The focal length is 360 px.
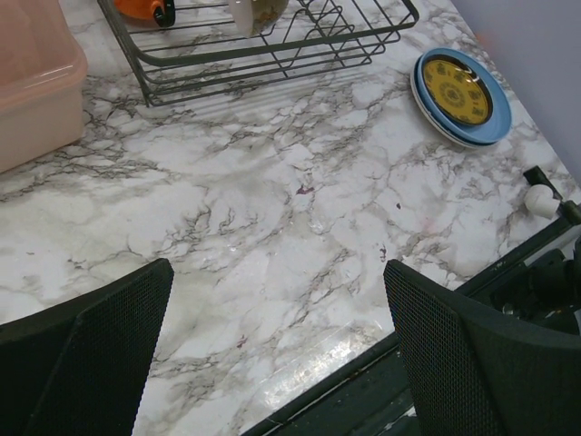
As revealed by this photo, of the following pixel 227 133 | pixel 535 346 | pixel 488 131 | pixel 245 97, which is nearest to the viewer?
pixel 535 346

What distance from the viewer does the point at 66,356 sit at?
8.2cm

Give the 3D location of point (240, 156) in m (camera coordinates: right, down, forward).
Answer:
(-0.066, -0.083, 0.447)

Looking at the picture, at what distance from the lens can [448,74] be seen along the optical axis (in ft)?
2.09

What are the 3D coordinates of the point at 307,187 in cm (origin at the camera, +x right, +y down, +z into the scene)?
(1.9, -4.5, 46.6)

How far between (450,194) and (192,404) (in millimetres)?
466

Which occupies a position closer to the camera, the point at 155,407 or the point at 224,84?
the point at 155,407

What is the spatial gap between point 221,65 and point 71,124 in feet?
0.73

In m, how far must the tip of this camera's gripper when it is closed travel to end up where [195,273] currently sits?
0.25

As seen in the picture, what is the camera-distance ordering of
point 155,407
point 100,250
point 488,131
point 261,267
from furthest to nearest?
point 488,131 → point 261,267 → point 100,250 → point 155,407

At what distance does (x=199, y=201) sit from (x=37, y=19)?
8.31 inches

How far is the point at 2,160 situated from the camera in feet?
1.05

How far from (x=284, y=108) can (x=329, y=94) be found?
86 millimetres

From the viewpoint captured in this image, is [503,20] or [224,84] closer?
[224,84]

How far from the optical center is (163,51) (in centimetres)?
46.2

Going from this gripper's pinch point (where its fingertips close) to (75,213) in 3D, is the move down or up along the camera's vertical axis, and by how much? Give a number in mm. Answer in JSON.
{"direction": "up", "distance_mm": 28}

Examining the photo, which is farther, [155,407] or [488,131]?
[488,131]

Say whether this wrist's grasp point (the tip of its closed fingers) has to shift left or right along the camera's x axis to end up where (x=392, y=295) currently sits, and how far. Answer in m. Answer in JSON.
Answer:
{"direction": "right", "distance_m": 0.046}

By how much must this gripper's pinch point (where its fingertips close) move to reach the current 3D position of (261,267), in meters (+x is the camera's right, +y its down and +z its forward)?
(-0.029, 0.032, 0.255)

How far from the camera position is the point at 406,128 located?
579 mm

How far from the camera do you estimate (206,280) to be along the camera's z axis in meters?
0.38

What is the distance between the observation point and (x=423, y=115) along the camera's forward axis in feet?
1.99

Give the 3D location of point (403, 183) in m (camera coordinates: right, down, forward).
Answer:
(0.165, -0.057, 0.531)

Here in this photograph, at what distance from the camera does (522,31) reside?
0.72 metres

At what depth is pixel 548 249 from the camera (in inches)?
23.57

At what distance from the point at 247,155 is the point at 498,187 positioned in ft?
1.46

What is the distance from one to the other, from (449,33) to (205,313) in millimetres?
745
